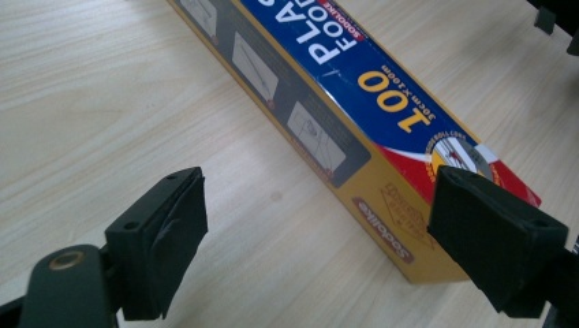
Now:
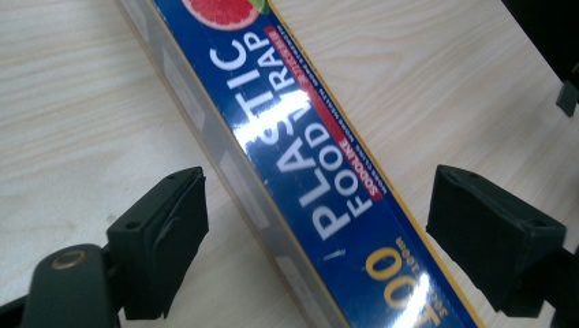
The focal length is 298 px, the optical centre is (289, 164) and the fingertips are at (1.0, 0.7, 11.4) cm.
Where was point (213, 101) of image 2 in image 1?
out of view
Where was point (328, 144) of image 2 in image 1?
[314, 5]
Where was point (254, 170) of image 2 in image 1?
[258, 21]
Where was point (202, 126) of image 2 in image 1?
[215, 28]
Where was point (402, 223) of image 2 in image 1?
[385, 57]
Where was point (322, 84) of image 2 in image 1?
out of view
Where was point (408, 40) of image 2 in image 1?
out of view
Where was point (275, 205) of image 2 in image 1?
[275, 41]
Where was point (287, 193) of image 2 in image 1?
[285, 35]
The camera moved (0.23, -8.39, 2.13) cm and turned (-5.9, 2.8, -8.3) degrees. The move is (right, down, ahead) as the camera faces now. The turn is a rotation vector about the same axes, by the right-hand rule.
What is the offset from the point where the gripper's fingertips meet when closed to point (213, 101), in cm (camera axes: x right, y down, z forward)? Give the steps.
Match in image 1: out of view, so can't triangulate
Estimated depth ≈ 10.9 cm
Right of the camera = (x − centre x) × depth ÷ focal length = (213 − 289) × 10.9 ÷ 298 = -2.8 cm
Down from the camera = (y − centre y) × depth ÷ focal length = (101 − 164) × 10.9 ÷ 298 = -2.3 cm
From the fingertips = (right, down, depth) − fingertips = (-2.8, -2.3, 10.9) − (1.0, 0.7, 11.4) = (-3.8, -3.0, -0.5) cm
Is that point where the fingertips would close? no
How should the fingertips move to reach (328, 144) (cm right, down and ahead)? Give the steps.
Match in image 1: (314, 5)
Lens distortion: small
Without the rotation = (314, 5) rotated by (5.9, -2.8, 8.3) degrees = (327, -31)
Shift in y = -31 − 144 = -175 px
Pixels from centre = -31 − 164 = -195 px
Depth = (focal length × move down − pixels from centre × move ahead) ÷ shift = (298 × (-8.39) − (-195) × 2.13) ÷ (-175) = (-2500.22 − (-415.35)) ÷ (-175) = -2084.87 ÷ (-175) = 11.9 cm
Right of the camera = (x − centre x) × depth ÷ focal length = (328 − 289) × 11.9 ÷ 298 = 1.6 cm
Down from the camera = (y − centre y) × depth ÷ focal length = (144 − 164) × 11.9 ÷ 298 = -0.8 cm
From the fingertips = (right, down, depth) − fingertips = (1.6, -0.8, 11.9) − (1.0, 0.7, 11.4) = (0.6, -1.5, 0.5) cm
Is that point where the fingertips would close? maybe
